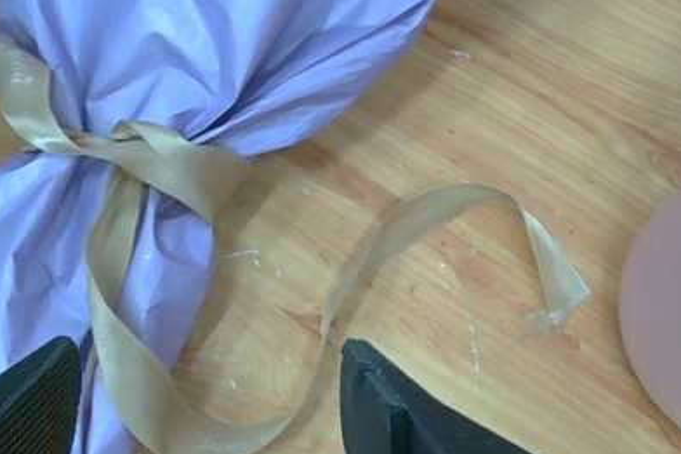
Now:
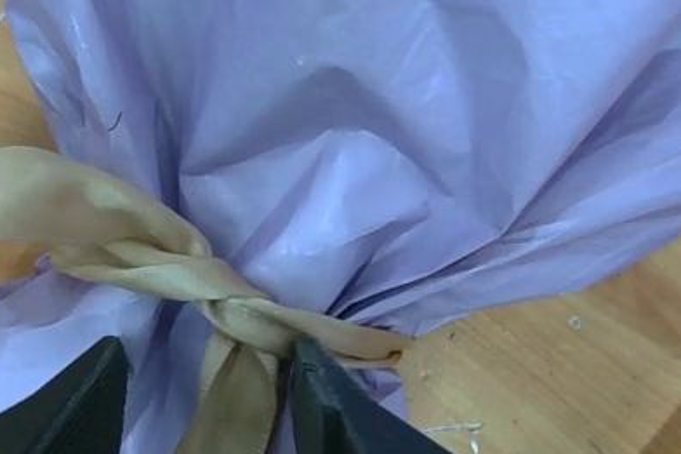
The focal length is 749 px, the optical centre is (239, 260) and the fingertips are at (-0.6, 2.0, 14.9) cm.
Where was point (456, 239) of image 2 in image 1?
[216, 111]
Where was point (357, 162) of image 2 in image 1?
[170, 83]
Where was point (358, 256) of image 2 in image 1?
[169, 126]
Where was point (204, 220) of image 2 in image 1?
[99, 124]
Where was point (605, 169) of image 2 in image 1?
[281, 75]
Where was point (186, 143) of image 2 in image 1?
[90, 83]
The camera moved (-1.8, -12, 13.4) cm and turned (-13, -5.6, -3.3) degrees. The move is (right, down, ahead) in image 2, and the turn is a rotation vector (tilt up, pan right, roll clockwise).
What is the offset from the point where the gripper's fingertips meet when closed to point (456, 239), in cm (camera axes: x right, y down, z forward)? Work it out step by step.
Same point in image 1: (216, 111)
Lens distortion: small
With the camera's turn undone = (216, 111) rotated by (13, 5.6, 3.3) degrees = (305, -77)
Parallax in y = -77 - 239 = -316 px
Pixels from centre = -77 - 260 = -337 px
Depth = (focal length × move down - pixels from centre × move ahead) / parallax = (749 × (-12) - (-337) × 13.4) / (-316) = (-8988 - (-4515.8)) / (-316) = -4472.2 / (-316) = 14.2 cm
Right of the camera = (x - centre x) × depth / focal length = (456 - 239) × 14.2 / 749 = 4.1 cm
Down from the camera = (y - centre y) × depth / focal length = (239 - 260) × 14.2 / 749 = -0.4 cm
Offset = (right, down, depth) - fingertips = (4.1, -0.4, 14.2) - (-0.6, 2.0, 14.9) = (4.7, -2.4, -0.7) cm
Between the fingers? no
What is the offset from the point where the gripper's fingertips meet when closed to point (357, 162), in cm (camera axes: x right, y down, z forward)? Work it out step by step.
Same point in image 1: (170, 83)
Lens distortion: small
With the camera's turn undone = (170, 83) rotated by (13, 5.6, 3.3) degrees = (257, -111)
Parallax in y = -111 - 162 = -273 px
Pixels from centre = -111 - 260 = -371 px
Depth = (focal length × move down - pixels from centre × move ahead) / parallax = (749 × (-12) - (-371) × 13.4) / (-273) = (-8988 - (-4971.4)) / (-273) = -4016.6 / (-273) = 14.7 cm
Right of the camera = (x - centre x) × depth / focal length = (357 - 239) × 14.7 / 749 = 2.3 cm
Down from the camera = (y - centre y) × depth / focal length = (162 - 260) × 14.7 / 749 = -1.9 cm
Offset = (right, down, depth) - fingertips = (2.3, -1.9, 14.7) - (-0.6, 2.0, 14.9) = (2.9, -3.9, -0.2) cm
Between the fingers? no
